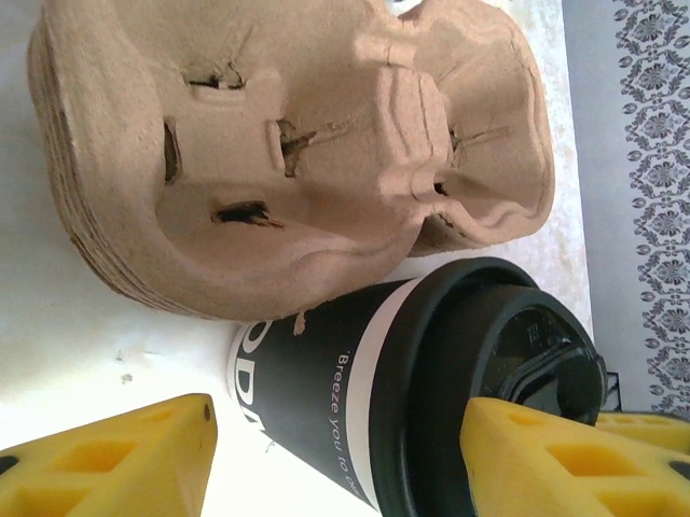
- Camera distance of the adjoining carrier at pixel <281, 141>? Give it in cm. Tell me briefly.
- Depth: 16.3 centimeters.
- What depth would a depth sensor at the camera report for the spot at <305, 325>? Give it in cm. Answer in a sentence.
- It's roughly 14.1 centimeters from the lens.
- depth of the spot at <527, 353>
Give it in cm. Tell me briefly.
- 12.4 centimeters from the camera.
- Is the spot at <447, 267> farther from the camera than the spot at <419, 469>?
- yes
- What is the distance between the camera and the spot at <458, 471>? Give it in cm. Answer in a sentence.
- It's roughly 9.5 centimeters from the lens.
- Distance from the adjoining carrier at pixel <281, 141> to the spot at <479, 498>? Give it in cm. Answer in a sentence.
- It comes to 13.2 centimeters.
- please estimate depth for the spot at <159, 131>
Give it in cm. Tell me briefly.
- Approximately 9.3 centimeters.
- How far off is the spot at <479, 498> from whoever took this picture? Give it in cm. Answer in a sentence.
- That's 8.6 centimeters.
